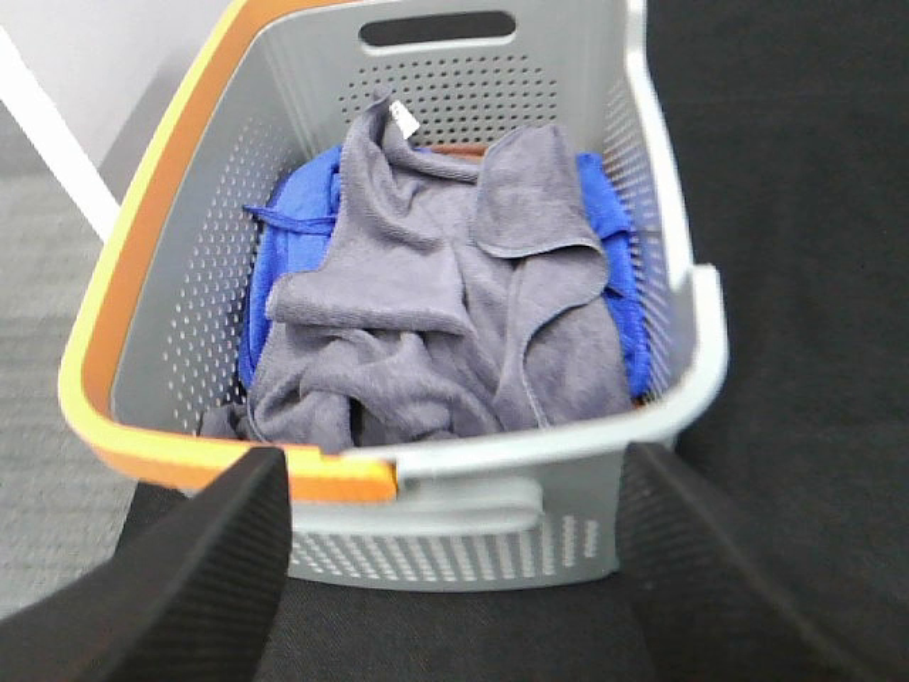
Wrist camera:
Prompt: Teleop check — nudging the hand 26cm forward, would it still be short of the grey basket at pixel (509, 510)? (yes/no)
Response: No.

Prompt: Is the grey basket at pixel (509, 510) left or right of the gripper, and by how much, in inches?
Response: 1.0in to the right.

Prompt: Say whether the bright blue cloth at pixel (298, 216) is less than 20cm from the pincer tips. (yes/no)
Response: No.

